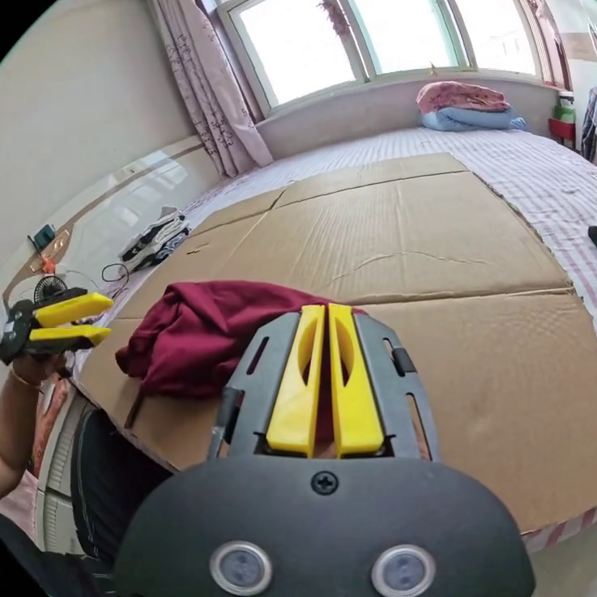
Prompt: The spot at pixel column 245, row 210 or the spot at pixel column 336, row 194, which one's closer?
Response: spot at pixel column 336, row 194

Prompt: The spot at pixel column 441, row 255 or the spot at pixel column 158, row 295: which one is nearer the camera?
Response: spot at pixel column 441, row 255

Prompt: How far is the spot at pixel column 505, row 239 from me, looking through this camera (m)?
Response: 0.253

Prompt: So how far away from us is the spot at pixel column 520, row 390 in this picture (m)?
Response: 0.130

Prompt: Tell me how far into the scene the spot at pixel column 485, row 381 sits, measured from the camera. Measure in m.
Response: 0.155

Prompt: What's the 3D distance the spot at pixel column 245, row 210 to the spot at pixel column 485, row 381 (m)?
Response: 0.946

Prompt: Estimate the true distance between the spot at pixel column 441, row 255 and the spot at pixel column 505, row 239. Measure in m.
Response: 0.122

